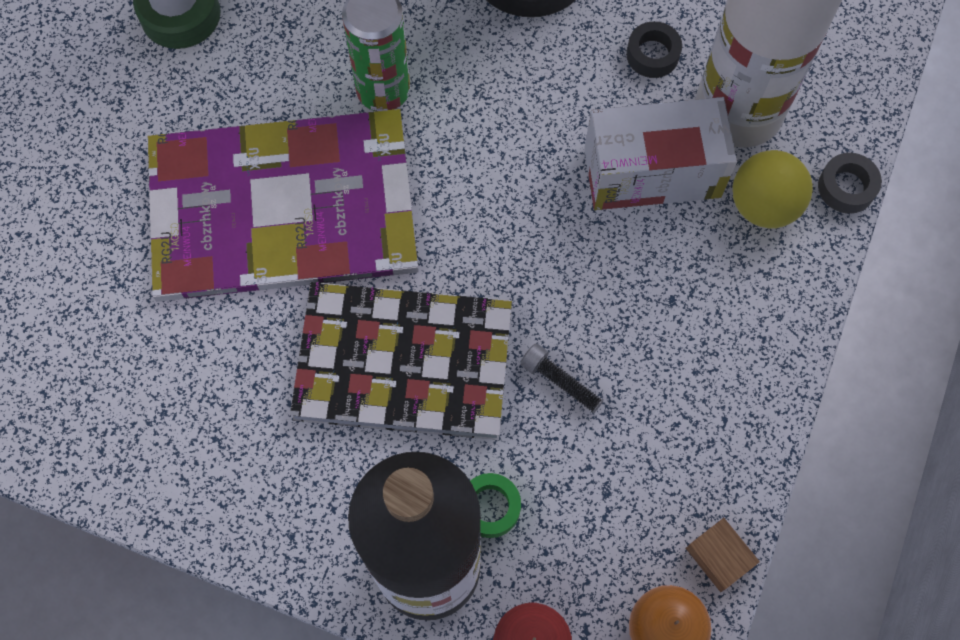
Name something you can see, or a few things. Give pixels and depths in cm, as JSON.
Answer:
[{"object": "book", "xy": [279, 205], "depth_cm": 111.4}]

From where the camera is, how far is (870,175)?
111.8cm

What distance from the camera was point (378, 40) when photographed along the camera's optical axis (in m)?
1.042

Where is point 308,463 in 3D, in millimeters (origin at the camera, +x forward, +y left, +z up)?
(1044, 149, -125)

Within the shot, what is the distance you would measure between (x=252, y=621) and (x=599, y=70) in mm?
909

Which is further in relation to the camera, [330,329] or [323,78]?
[323,78]

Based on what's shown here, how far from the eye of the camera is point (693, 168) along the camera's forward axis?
3.491ft

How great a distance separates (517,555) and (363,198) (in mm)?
357

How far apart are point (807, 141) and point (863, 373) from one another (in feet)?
2.305

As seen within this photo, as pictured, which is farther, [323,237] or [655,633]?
[323,237]

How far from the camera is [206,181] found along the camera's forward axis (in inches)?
44.17

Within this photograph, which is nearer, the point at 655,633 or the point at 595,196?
the point at 655,633

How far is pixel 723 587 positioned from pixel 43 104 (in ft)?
2.552

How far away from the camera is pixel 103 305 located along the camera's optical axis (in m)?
1.094

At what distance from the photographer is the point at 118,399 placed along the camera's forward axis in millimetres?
1064

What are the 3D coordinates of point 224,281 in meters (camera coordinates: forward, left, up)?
(1.088, 0.232, 0.035)

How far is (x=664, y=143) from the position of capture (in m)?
1.066

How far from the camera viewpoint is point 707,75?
1099mm
